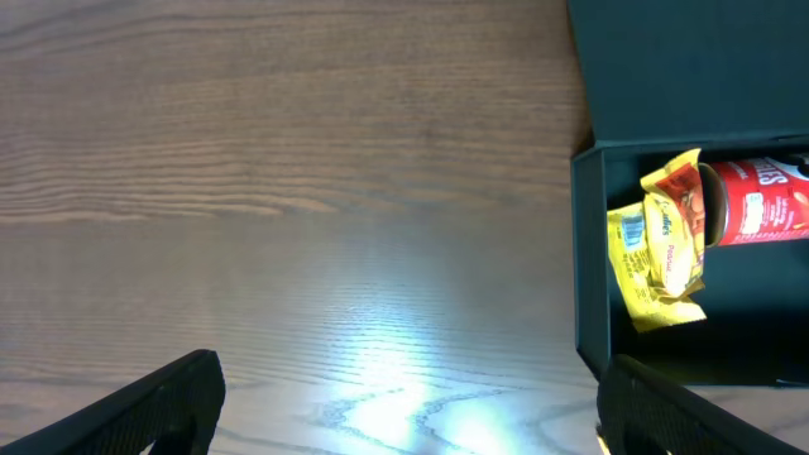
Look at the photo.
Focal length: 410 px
Q: Swiping the red can at (759,201) toward the gripper: left or right, from the camera's view?
[A] right
[B] left
A: B
Q: If the robot kept only the left half of the image, would the part of the container at (588,278) still be visible?
[A] no
[B] yes
A: A
